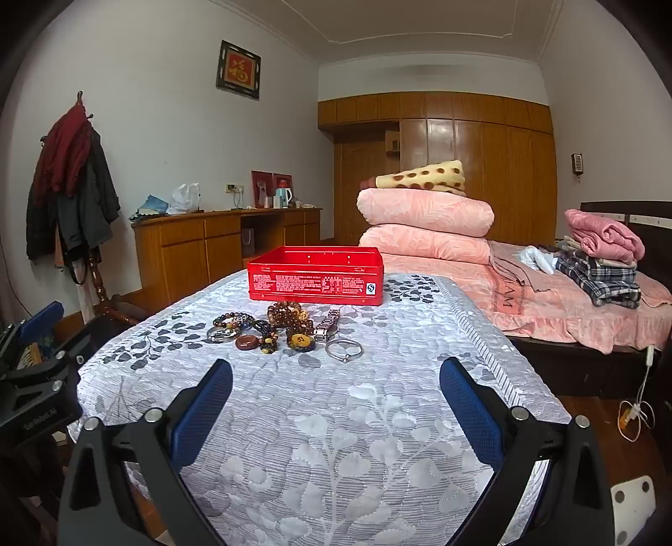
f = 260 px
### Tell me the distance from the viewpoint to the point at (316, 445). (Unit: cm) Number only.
16

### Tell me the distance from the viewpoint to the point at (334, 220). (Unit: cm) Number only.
447

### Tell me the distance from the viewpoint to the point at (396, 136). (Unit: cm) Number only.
335

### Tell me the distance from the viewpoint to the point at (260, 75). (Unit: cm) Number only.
226

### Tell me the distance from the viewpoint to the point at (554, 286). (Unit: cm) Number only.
74

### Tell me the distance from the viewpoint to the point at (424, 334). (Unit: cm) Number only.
33

